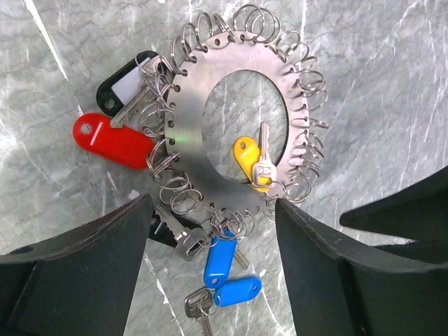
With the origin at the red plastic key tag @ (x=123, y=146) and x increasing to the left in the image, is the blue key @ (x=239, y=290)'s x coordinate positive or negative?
negative
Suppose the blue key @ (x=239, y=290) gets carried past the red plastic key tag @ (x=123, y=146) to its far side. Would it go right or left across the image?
left
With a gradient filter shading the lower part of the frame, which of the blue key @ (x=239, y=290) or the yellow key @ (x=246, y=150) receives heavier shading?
the blue key
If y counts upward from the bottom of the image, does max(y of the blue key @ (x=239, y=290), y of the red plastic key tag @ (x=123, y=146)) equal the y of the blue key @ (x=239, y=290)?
no
